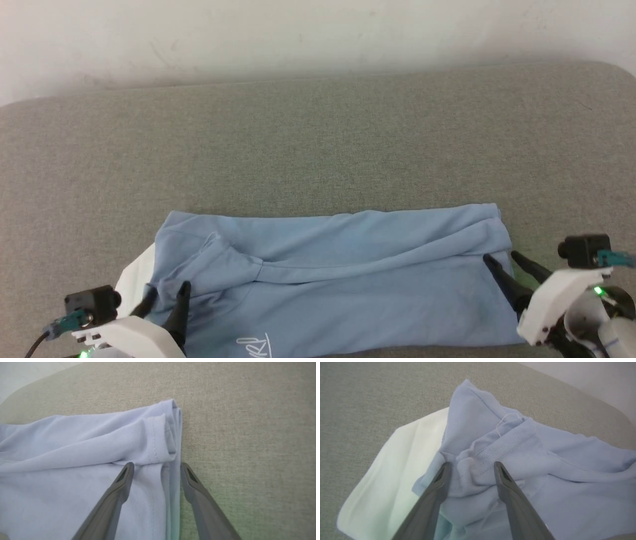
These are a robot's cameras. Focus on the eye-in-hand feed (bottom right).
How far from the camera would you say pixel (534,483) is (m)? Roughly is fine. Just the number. 0.14
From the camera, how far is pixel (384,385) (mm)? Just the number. 160
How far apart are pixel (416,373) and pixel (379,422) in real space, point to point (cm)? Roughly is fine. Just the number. 10
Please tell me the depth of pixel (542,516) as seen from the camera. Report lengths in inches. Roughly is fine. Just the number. 6
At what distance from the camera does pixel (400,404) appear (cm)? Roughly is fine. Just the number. 15
